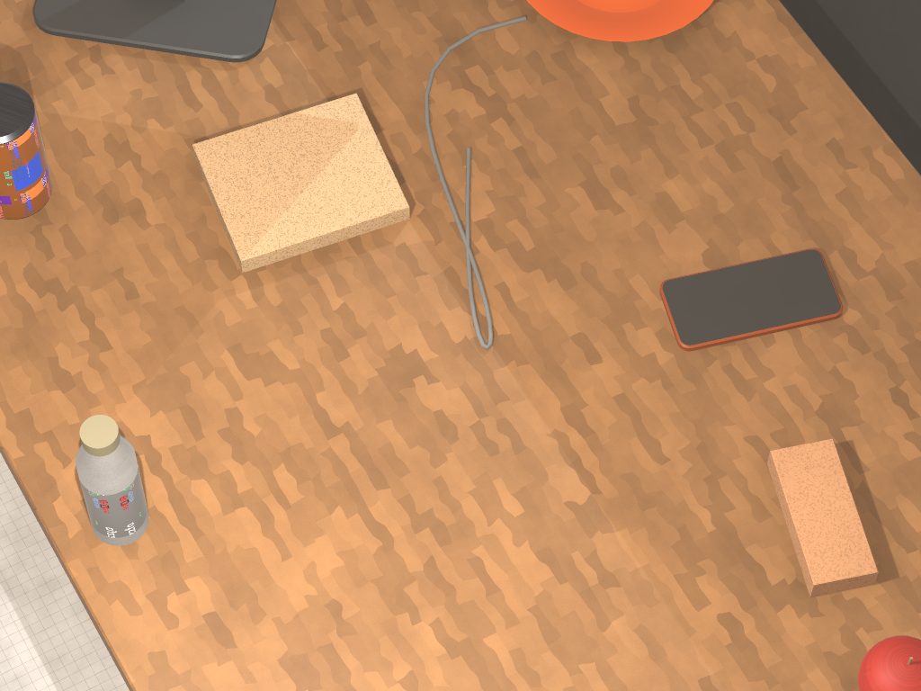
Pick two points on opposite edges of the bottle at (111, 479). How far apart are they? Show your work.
Physical size ≈ 4.7 cm
Opposite edges: (81, 487), (139, 473)
Size in the image = sqrt((139 - 81)^2 + (487 - 473)^2) = 60 px
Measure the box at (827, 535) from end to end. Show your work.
Physical size ≈ 13.0 cm
Opposite edges: (799, 445), (845, 589)
Size in the image = sqrt((845 - 799)^2 + (589 - 445)^2) = 151 px
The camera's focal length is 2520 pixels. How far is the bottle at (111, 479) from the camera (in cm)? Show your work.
Distance from the camera = focal length * physical size / size in the image = 2520 * 4.7 / 60 = 197.4 cm
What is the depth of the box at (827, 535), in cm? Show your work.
Distance from the camera = focal length * physical size / size in the image = 2520 * 13.0 / 151 = 217.0 cm
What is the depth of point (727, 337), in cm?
216.9
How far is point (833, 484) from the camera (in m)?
2.077
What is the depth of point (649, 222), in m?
2.239
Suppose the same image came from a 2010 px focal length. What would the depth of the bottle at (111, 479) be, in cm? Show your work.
Distance from the camera = focal length * physical size / size in the image = 2010 * 4.7 / 60 = 157.4 cm
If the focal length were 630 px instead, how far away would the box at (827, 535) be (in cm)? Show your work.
Distance from the camera = focal length * physical size / size in the image = 630 * 13.0 / 151 = 54.2 cm
